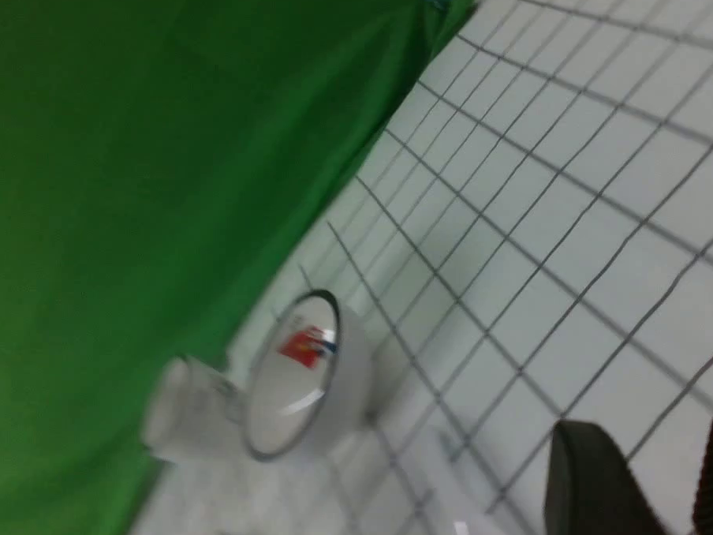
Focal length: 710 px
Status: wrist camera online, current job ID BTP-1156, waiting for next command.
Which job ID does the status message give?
The job ID is BTP-1156.
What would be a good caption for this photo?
A dark-rimmed white bowl on a gridded white surface in front of a green backdrop.
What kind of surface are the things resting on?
They are resting on a white surface with a grid of dark lines, like tiles or a checked cloth.
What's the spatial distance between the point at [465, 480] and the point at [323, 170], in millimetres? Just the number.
379
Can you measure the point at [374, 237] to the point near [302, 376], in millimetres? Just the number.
132
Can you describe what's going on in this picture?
The tilted view shows a white surface marked with a grid of dark lines, with a green cloth backdrop behind it. A white bowl with a dark rim and a red patch inside sits near a blurry white object that looks like a cup or mug. Dark shapes, likely parts of the gripper, show at the lower right.
